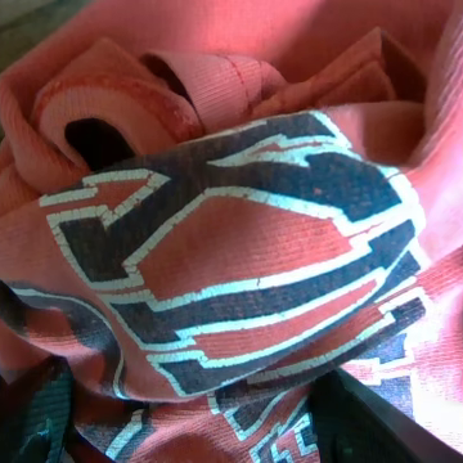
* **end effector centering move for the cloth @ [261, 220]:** Right by 1.1 cm, up by 4.7 cm.
